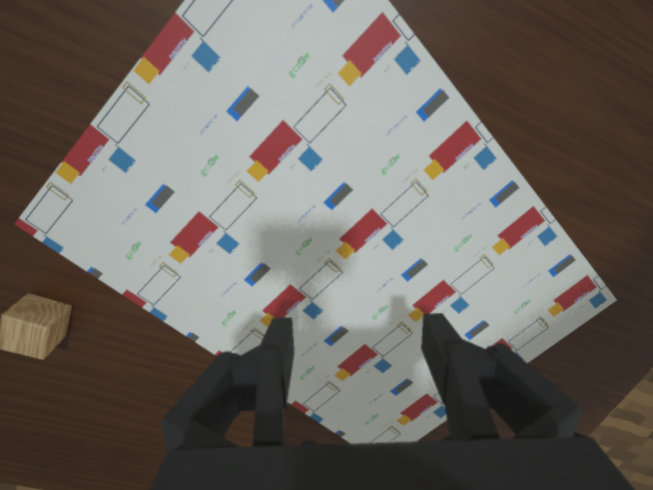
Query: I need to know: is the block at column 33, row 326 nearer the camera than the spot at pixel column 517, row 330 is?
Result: Yes
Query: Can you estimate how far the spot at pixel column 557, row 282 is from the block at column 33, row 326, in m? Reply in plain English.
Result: The distance is about 0.304 m.
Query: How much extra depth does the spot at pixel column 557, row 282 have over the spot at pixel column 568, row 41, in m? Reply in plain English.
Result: 0.058 m farther.
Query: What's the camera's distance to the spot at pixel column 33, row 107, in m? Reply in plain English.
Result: 0.177 m, roughly.
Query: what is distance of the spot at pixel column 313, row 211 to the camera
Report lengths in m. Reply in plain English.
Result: Roughly 0.206 m.
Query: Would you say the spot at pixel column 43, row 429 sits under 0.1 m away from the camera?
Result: No
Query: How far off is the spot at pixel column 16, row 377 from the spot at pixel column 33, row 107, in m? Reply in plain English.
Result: 0.172 m
